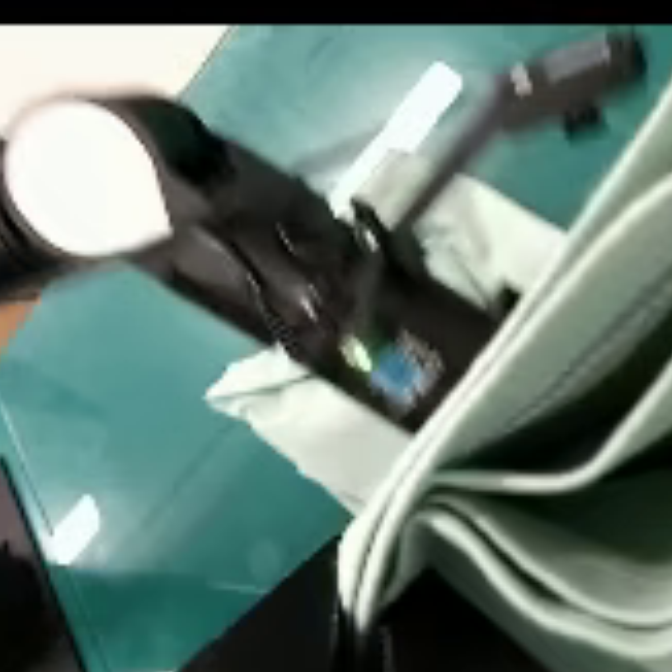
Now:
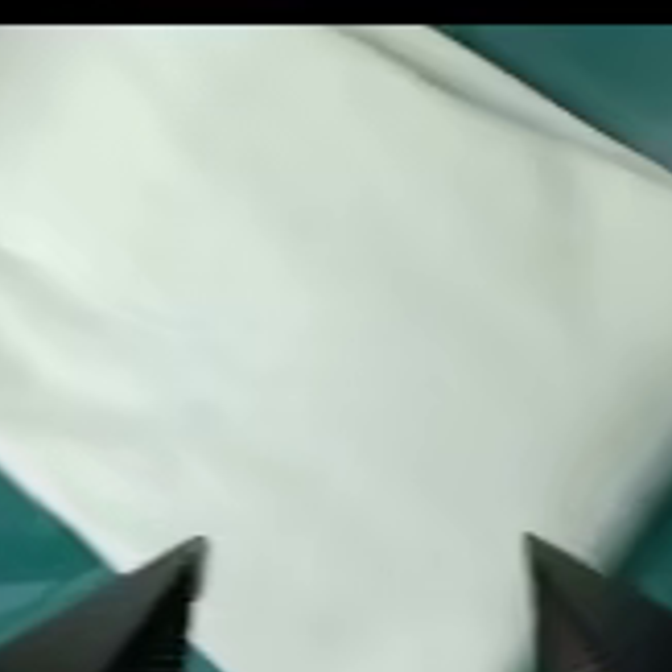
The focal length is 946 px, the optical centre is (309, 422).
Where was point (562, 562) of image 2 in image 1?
on the gripper
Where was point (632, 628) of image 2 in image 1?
on the gripper
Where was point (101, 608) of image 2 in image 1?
on the gripper
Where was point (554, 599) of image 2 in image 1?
on the gripper
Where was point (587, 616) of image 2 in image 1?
on the gripper
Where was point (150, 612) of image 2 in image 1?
on the gripper
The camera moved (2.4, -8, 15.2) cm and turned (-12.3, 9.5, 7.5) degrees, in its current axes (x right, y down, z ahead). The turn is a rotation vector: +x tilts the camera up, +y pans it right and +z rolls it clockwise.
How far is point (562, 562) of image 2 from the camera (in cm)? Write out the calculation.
Match in image 1: it moves with the camera, so can't triangulate
Estimated depth: about 15.7 cm
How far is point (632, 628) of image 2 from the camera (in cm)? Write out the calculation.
Match in image 1: it moves with the camera, so can't triangulate
Estimated depth: about 12.8 cm
